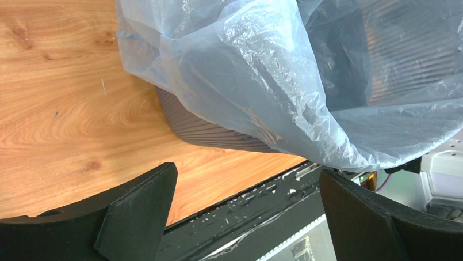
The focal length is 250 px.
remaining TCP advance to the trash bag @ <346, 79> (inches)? about 6.8 in
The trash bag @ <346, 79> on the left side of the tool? no
